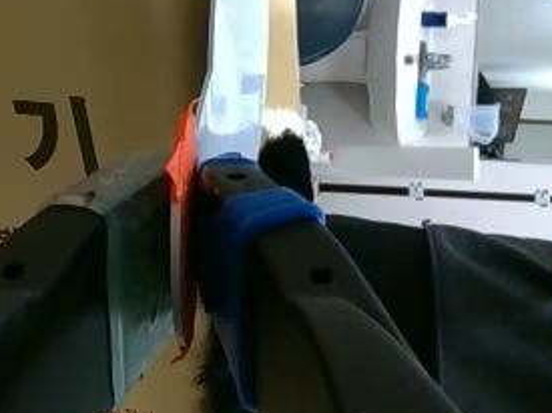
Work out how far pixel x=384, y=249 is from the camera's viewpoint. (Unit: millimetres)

around 1132 mm

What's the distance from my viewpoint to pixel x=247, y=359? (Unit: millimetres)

around 103 mm

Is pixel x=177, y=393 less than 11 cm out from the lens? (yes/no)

no

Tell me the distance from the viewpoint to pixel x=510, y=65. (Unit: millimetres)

around 2924 mm

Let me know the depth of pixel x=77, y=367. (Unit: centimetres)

around 9.1 cm

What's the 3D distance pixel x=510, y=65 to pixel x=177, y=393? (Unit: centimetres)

around 294.2 cm

